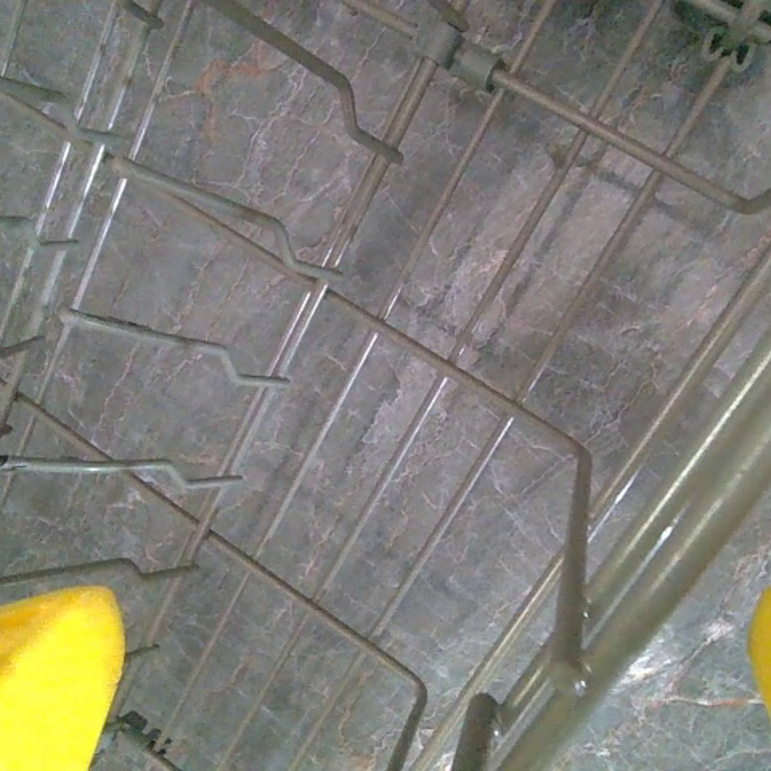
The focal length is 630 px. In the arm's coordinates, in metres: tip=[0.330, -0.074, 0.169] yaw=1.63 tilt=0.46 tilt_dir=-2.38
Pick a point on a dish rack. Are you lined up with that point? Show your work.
Dish rack: at (50, 336)
Where the gripper would land: (557, 429)
Error right in the image ≈ -0.239 m
Error up in the image ≈ 0.033 m
Image right, in the arm's axes = (cos(yaw), sin(yaw)) = (cos(1.63), sin(1.63)) = (-0.059, 0.998)
Image up, in the arm's axes = (-sin(yaw), cos(yaw)) = (-0.998, -0.059)
Move = error right × image right + error up × image up = -0.239 × (-0.059, 0.998) + 0.033 × (-0.998, -0.059) = (-0.019, -0.240) m
Goal = tip + move = (0.330, -0.074) + (-0.019, -0.240) = (0.311, -0.314) m
Length of the move = √((-0.019)² + (-0.240)²) = 0.241 m
Lined up (within 0.02 m)? 0.241 ≥ 0.02, so no
